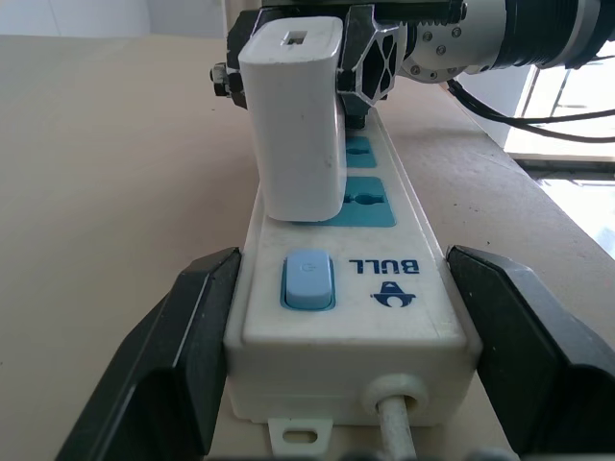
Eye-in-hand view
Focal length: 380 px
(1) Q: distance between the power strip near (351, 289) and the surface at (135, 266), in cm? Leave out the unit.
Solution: 9.9
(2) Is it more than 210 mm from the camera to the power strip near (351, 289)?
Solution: No.
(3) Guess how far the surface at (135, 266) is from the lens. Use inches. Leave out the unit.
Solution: 6.0
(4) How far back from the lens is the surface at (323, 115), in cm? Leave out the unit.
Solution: 9.2
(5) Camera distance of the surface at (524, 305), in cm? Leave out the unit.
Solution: 6.9
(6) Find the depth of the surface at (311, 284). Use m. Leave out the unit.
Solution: 0.092
